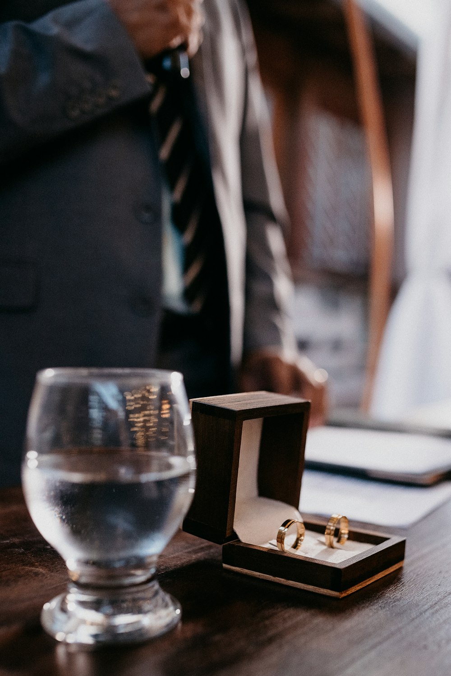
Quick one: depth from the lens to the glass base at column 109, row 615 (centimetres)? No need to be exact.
45 centimetres
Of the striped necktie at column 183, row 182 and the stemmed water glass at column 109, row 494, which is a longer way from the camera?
the striped necktie
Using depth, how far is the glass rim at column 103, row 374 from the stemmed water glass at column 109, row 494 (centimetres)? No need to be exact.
5 centimetres
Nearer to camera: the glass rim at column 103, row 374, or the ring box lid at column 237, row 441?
the glass rim
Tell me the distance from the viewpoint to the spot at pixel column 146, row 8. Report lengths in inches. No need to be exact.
38 inches
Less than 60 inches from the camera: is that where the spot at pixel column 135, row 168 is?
yep
